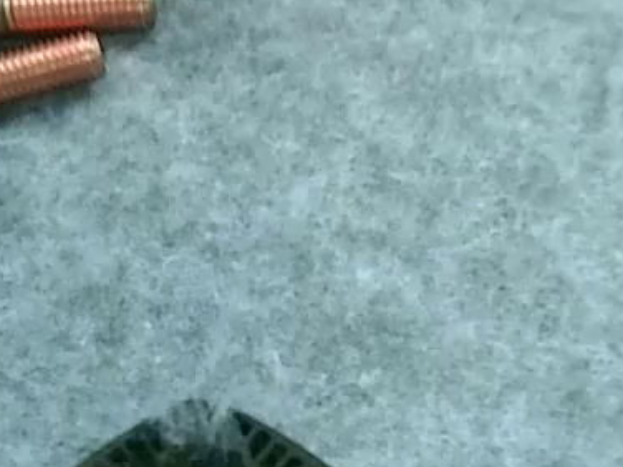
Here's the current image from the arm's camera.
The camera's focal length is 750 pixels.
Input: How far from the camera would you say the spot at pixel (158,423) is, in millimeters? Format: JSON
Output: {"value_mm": 124}
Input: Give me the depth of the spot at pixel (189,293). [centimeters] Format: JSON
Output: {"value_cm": 13.9}
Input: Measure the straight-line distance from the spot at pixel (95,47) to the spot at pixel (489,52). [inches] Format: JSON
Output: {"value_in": 3.0}
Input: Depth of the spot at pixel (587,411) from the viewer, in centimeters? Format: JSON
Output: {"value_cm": 13.7}
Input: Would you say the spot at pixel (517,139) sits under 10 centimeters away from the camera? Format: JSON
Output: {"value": false}
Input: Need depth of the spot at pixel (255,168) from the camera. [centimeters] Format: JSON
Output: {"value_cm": 14.4}
